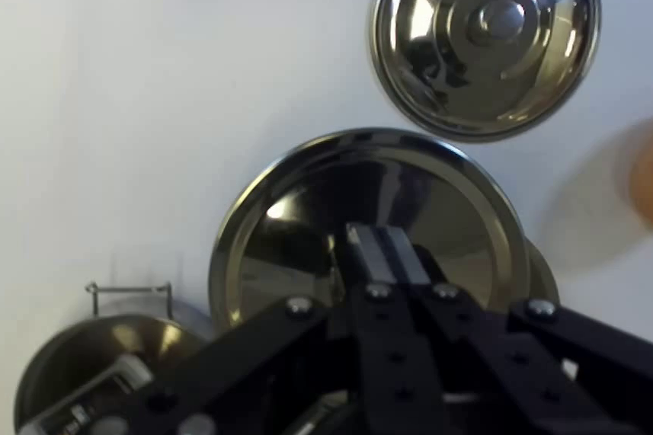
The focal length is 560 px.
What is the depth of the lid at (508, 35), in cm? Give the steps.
Physical size ≈ 9.3 cm
Edge pixels: (371, 35), (596, 35)
Size in pixels = 596 − 371 = 225 px
Distance = focal length × physical size / size in pixels = 560 × 9.3 / 225 = 23.1 cm
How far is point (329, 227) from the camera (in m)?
0.182
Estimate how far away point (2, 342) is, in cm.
27.0
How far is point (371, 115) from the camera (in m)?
0.243
